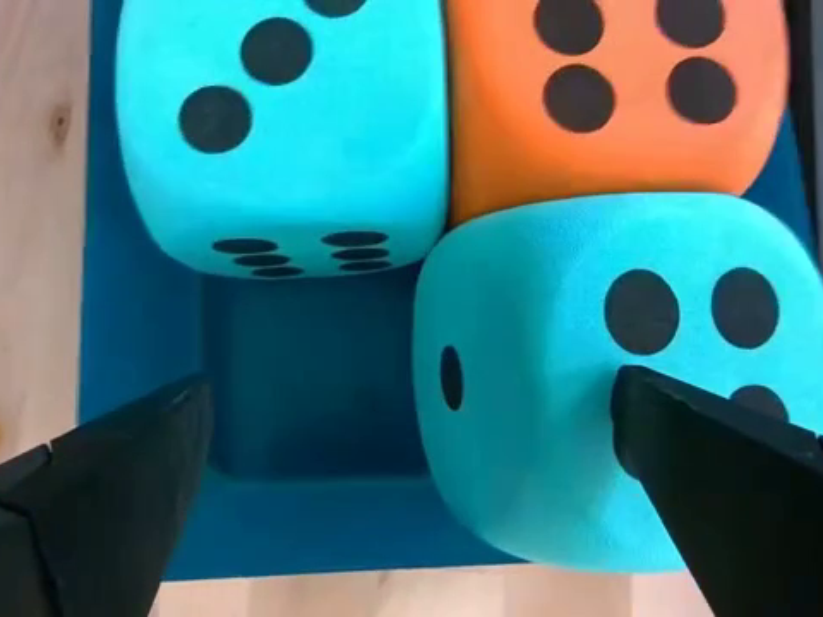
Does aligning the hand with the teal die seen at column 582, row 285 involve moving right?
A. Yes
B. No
A
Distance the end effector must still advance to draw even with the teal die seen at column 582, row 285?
1.5 centimetres
